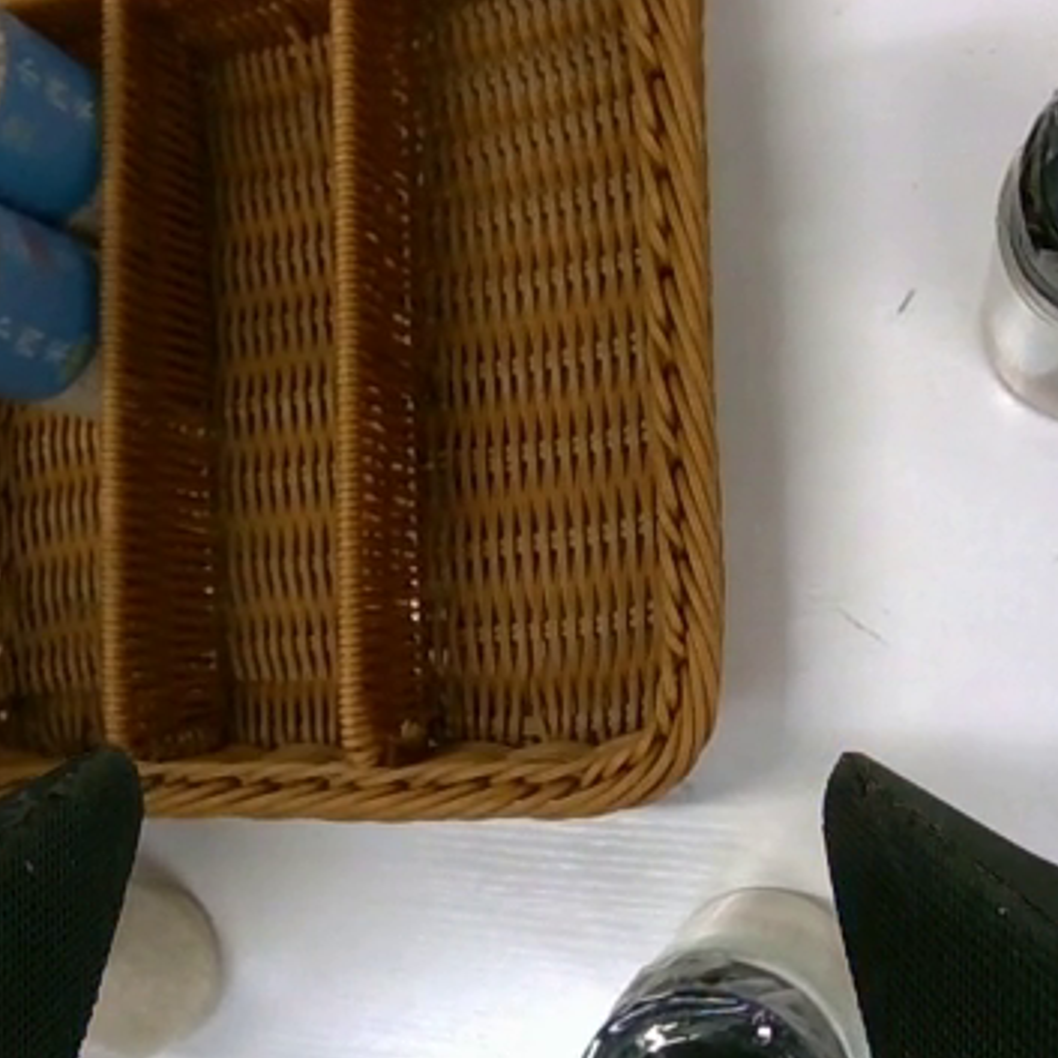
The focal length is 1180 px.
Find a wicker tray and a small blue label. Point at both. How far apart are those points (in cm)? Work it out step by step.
Wicker tray: pixel (373, 555), depth: about 35.1 cm
Small blue label: pixel (34, 154), depth: about 36.3 cm
Difference in the image plane: about 16.5 cm
Depth difference = 36.3 - 35.1 = 1.2 cm
Distance = sqrt(difference in the image plane^2 + depth difference^2) = sqrt(16.5^2 + 1.2^2) = 16.5 cm
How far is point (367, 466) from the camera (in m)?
0.349
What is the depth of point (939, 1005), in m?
0.106
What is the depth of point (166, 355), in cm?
39.6
